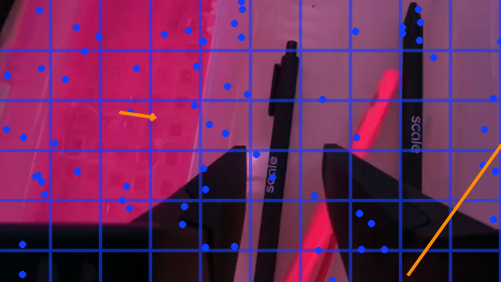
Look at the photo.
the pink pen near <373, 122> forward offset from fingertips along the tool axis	5.9 cm
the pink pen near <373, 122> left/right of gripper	right
